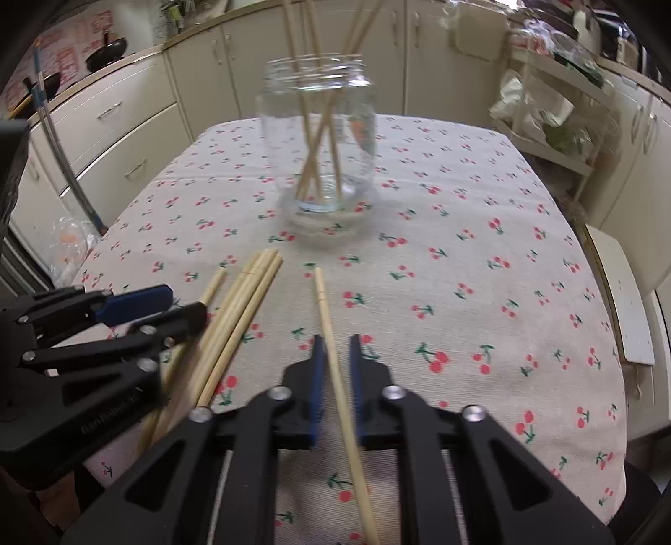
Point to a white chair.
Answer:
(625, 302)

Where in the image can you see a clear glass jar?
[319,138]

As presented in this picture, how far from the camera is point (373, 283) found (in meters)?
0.155

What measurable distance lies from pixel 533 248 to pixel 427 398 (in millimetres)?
150

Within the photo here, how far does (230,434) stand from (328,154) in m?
0.167

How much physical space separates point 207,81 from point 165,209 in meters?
1.129

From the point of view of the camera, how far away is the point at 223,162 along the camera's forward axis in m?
0.271

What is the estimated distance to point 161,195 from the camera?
243 mm

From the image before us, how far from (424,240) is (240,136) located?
30.9 centimetres

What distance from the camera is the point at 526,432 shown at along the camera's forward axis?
0.288ft

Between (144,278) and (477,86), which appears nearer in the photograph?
(144,278)

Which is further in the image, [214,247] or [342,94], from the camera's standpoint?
[214,247]

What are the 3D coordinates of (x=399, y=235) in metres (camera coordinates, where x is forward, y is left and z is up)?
(0.179, -0.044, 0.032)

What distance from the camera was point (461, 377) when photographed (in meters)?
0.114

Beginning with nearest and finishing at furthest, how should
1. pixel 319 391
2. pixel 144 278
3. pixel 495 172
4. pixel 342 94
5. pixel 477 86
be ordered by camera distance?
pixel 319 391 < pixel 342 94 < pixel 144 278 < pixel 495 172 < pixel 477 86

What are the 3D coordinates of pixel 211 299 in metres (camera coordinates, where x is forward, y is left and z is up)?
(0.154, 0.082, -0.012)

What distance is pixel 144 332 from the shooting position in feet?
0.281

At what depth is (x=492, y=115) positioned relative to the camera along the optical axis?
581 mm

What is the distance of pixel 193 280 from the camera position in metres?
0.164
